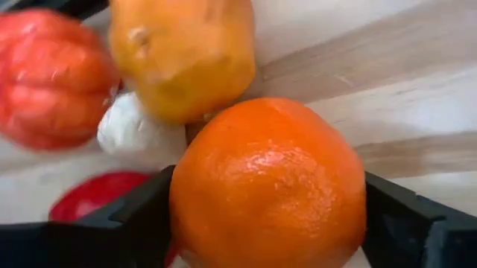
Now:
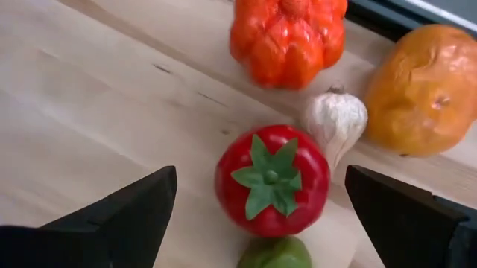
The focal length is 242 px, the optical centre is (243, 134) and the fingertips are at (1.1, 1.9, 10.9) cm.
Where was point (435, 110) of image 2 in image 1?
[145, 58]
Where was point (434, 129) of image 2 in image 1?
[165, 79]
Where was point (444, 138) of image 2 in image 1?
[185, 76]
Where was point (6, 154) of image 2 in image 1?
out of view
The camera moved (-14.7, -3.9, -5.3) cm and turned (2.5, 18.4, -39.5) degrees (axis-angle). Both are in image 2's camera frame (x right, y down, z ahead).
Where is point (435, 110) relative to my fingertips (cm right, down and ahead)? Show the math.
Same point in image 1: (145, 58)
Lens distortion: small
With the camera's turn undone = (145, 58) rotated by (-2.5, -18.4, 39.5) degrees = (132, -21)
Shift in x = 132 - 435 = -303 px
Pixels from centre = 132 - 243 = -111 px
Depth = (focal length × move right - pixels from centre × move ahead) / shift = (242 × (-14.7) - (-111) × (-5.3)) / (-303) = (-3557.4 - 588.3) / (-303) = -4145.7 / (-303) = 13.7 cm
Right of the camera = (x - centre x) × depth / focal length = (435 - 243) × 13.7 / 242 = 10.9 cm
Down from the camera = (y - centre y) × depth / focal length = (110 - 134) × 13.7 / 242 = -1.4 cm
From the fingertips = (right, down, depth) - fingertips = (10.9, -1.4, 13.7) - (1.1, 1.9, 10.9) = (9.8, -3.3, 2.8) cm
Between the fingers? no
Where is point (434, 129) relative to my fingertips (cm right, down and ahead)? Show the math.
Same point in image 1: (165, 79)
Lens distortion: small
With the camera's turn undone = (165, 79) rotated by (-2.5, -18.4, 39.5) degrees = (135, 14)
Shift in x = 135 - 434 = -299 px
Pixels from centre = 135 - 243 = -108 px
Depth = (focal length × move right - pixels from centre × move ahead) / shift = (242 × (-14.7) - (-108) × (-5.3)) / (-299) = (-3557.4 - 572.4) / (-299) = -4129.8 / (-299) = 13.8 cm
Right of the camera = (x - centre x) × depth / focal length = (434 - 243) × 13.8 / 242 = 10.9 cm
Down from the camera = (y - centre y) × depth / focal length = (129 - 134) × 13.8 / 242 = -0.3 cm
From the fingertips = (right, down, depth) - fingertips = (10.9, -0.3, 13.8) - (1.1, 1.9, 10.9) = (9.8, -2.2, 2.9) cm
Between the fingers? no
